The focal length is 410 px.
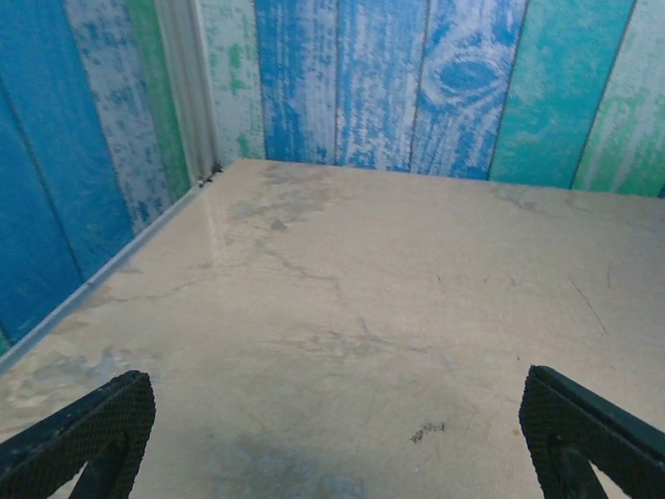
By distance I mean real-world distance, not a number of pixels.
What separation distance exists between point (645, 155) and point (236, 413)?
49.1cm

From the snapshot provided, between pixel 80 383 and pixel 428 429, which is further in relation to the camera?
pixel 80 383

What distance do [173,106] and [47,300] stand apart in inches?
10.40

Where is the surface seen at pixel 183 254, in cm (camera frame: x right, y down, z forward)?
(-13.2, 0.4, 35.3)

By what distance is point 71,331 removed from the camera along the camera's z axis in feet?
0.913

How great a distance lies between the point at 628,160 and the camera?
0.447 m

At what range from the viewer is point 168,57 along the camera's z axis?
46.2 cm

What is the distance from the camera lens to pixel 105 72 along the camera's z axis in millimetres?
380

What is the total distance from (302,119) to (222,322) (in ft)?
1.016

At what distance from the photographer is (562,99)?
1.414 ft

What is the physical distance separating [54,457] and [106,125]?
401 millimetres

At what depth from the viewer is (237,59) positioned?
1.586 ft

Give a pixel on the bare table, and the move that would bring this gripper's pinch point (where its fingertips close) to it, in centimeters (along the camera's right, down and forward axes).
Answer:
(343, 282), offset (0.7, -0.8, 22.7)

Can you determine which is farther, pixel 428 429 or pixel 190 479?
pixel 428 429

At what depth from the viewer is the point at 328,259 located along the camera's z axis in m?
0.348

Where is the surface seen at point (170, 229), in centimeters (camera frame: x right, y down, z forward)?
(-15.6, -2.0, 38.7)

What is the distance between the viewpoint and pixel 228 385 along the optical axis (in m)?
0.243

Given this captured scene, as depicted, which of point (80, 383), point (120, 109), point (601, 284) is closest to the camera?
point (80, 383)
